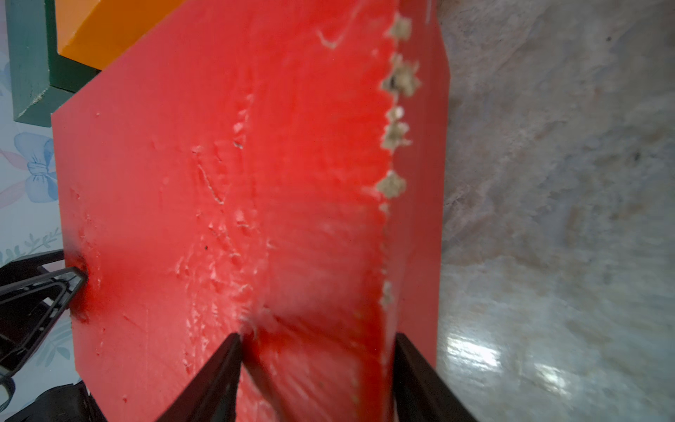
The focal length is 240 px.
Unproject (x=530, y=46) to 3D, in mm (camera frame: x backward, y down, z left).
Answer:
(-133, -87, -117)

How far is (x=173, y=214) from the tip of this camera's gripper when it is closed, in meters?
0.09

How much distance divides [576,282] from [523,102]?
0.318ft

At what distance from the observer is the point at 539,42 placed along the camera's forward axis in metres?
0.13

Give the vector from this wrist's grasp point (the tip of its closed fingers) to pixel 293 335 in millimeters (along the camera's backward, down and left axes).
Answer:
(16, -12, 10)

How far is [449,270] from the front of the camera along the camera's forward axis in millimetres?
161

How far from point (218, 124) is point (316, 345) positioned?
8.1cm

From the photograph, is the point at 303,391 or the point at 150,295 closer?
the point at 303,391

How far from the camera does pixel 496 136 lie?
5.65 inches

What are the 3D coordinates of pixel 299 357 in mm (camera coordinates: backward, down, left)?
(-77, 45, 8)

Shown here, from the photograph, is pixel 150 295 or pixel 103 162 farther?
pixel 103 162

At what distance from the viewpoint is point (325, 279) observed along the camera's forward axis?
0.236 ft

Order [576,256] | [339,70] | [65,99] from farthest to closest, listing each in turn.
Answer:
[65,99], [576,256], [339,70]

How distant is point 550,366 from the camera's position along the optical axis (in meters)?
0.14

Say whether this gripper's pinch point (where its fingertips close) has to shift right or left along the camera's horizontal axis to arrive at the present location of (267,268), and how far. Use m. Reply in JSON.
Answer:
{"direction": "left", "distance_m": 0.020}

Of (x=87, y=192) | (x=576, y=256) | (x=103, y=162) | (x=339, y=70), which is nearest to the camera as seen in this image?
(x=339, y=70)

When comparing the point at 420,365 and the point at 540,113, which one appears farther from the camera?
the point at 540,113

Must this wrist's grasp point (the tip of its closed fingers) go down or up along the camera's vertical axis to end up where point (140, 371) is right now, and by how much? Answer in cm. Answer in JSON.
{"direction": "down", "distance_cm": 4.6}

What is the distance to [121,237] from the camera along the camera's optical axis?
0.512 ft

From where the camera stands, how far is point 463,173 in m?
0.15

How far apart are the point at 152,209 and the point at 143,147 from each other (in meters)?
0.03

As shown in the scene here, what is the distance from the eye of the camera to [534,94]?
133mm

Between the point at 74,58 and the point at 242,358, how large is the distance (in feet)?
1.06

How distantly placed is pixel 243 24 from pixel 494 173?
15.2 centimetres

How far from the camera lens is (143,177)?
0.13m

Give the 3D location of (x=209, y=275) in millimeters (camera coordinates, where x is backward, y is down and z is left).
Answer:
(-103, 26, 49)

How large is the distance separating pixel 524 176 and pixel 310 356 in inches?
5.90
